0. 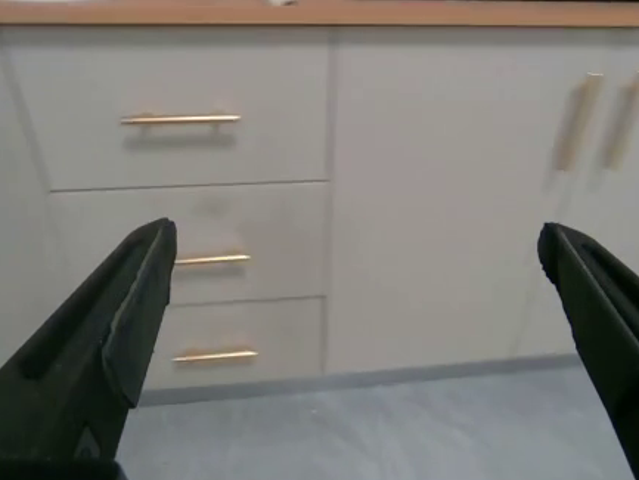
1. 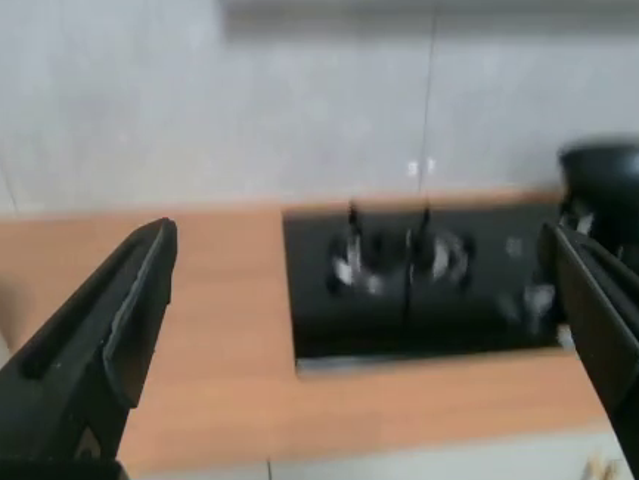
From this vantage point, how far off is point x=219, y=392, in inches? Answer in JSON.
{"result_in": 18.8}
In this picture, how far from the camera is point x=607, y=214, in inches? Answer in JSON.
{"result_in": 26.9}
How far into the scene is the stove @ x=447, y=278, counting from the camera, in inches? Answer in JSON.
{"result_in": 25.4}
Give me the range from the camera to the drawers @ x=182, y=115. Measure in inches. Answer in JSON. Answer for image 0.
{"result_in": 24.4}
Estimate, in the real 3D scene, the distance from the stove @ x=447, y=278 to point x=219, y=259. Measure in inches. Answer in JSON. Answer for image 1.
{"result_in": 12.9}
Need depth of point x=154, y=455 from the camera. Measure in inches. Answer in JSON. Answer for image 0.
{"result_in": 35.4}
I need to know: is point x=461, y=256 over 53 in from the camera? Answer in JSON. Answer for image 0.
{"result": false}
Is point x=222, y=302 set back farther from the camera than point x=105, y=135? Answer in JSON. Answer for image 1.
{"result": false}
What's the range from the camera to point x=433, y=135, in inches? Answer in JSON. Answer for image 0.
{"result_in": 26.6}
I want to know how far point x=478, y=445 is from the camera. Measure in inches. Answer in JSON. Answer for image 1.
{"result_in": 16.9}
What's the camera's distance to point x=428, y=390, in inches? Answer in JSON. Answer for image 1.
{"result_in": 18.7}
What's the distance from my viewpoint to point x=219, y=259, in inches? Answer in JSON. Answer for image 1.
{"result_in": 28.0}
